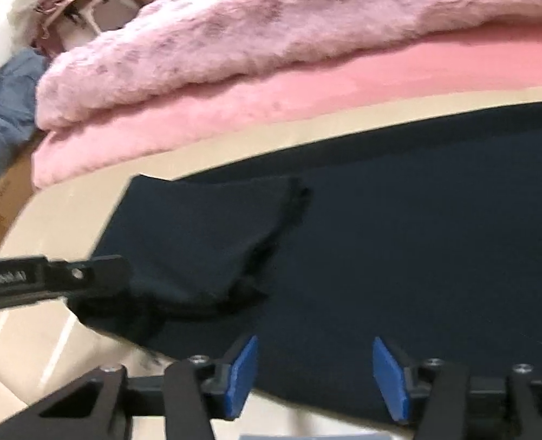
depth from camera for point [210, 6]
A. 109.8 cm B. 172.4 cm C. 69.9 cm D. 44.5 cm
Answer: D
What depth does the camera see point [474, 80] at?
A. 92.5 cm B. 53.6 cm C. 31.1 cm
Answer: C
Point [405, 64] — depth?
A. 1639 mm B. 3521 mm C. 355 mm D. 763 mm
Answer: C
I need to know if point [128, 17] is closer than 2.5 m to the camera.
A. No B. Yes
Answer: B
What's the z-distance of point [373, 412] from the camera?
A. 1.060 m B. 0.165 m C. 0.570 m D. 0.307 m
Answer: B
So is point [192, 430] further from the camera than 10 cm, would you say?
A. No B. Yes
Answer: A
